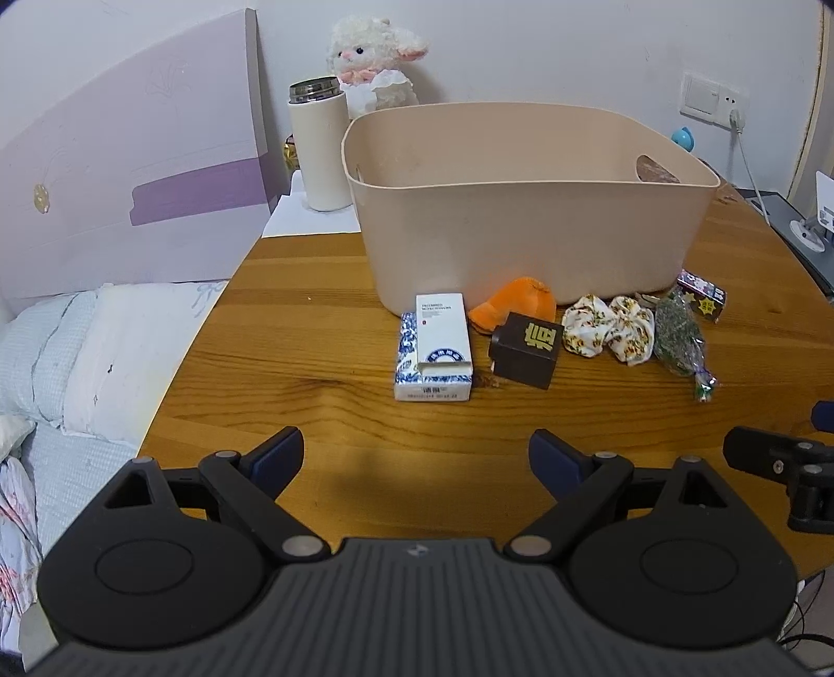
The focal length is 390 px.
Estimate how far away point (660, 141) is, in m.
0.290
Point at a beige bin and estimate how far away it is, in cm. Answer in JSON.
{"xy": [527, 229], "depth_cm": 22.6}
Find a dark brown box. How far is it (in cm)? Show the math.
Pixel: (527, 349)
Edge pixels: (490, 341), (556, 358)
Apparent span = √((556 − 490)² + (358 − 341)²) = 68 px
Real span ≈ 4.3 cm
Depth = focal length × real span ÷ apparent span = 390 × 4.3 ÷ 68 = 24.7 cm
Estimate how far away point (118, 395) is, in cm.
64.0
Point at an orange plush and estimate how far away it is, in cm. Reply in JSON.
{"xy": [514, 308], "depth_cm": 25.4}
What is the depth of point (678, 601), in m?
0.038
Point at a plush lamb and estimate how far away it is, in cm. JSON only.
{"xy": [373, 68], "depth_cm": 47.4}
